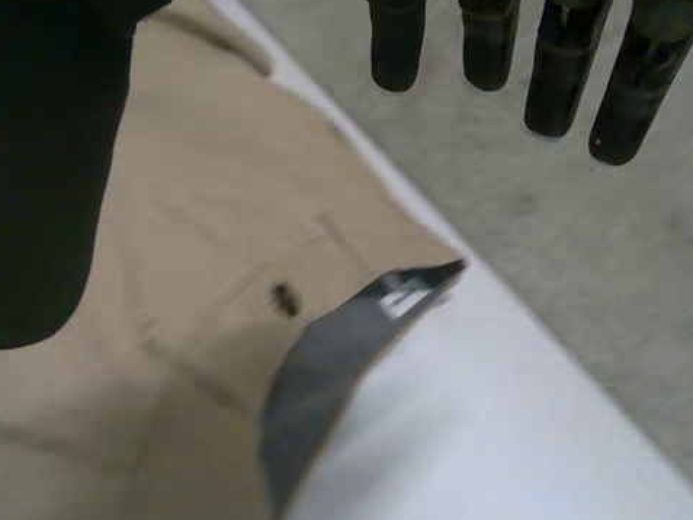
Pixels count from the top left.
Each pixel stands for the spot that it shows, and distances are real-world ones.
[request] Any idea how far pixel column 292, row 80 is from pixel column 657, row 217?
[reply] 41.2 centimeters
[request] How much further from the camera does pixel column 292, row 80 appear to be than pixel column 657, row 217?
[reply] 15.4 centimeters
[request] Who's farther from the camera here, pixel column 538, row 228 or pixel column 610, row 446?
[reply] pixel column 538, row 228
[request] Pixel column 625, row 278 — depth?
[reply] 53.1 centimeters
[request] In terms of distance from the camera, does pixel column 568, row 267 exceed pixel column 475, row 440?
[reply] yes
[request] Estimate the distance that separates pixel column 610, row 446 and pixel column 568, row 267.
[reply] 17.7 centimeters
